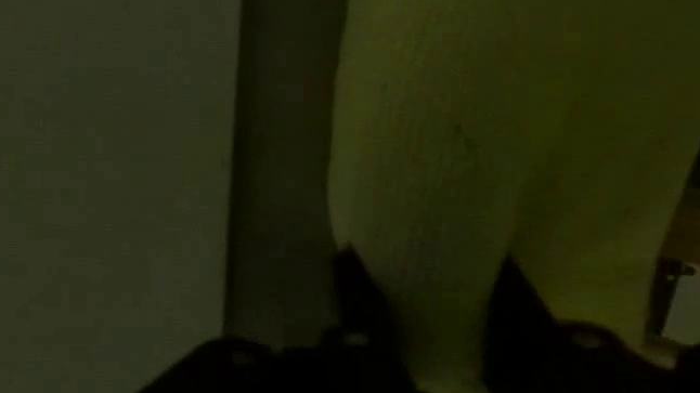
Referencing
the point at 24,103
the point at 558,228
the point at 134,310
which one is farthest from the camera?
the point at 558,228

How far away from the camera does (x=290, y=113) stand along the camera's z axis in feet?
0.442

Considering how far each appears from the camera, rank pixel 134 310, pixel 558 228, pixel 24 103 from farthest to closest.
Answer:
pixel 558 228 > pixel 134 310 > pixel 24 103

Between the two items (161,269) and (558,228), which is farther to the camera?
(558,228)

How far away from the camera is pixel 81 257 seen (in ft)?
0.404

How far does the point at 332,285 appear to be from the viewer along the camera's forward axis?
0.509 ft

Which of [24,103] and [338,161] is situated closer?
[24,103]

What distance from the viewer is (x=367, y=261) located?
14.1cm

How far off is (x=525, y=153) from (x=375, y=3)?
3.8cm

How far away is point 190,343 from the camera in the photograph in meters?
0.141

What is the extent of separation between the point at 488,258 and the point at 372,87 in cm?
3.9

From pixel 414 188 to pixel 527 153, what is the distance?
2.2cm

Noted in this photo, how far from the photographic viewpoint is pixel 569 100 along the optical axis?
0.144 meters

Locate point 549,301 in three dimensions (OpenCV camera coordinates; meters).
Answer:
(0.039, 0.021, 0.160)

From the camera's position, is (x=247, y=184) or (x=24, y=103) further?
(x=247, y=184)

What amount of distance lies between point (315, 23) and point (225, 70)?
0.056 ft

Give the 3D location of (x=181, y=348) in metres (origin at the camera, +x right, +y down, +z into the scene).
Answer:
(-0.030, 0.027, 0.141)

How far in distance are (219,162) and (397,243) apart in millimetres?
34

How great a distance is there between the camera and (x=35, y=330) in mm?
124

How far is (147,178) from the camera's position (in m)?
0.125

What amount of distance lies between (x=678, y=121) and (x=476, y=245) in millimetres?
47

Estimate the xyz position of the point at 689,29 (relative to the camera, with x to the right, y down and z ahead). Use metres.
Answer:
(0.061, -0.030, 0.150)

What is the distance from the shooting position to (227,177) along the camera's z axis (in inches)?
5.25
